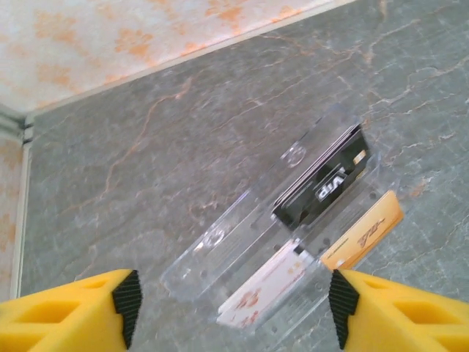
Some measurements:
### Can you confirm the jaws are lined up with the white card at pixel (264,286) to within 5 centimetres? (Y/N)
N

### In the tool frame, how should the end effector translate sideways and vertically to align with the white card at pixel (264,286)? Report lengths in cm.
2.5 centimetres to the right, 11.6 centimetres down

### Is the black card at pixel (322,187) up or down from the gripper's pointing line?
Down

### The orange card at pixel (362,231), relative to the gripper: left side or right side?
Right

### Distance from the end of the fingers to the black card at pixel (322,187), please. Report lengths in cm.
16.0 centimetres

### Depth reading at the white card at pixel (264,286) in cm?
24.1 centimetres

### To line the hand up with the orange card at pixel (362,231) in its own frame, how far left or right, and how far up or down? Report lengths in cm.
11.2 centimetres to the right, 8.1 centimetres down

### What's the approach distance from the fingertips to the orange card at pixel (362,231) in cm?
13.9 centimetres

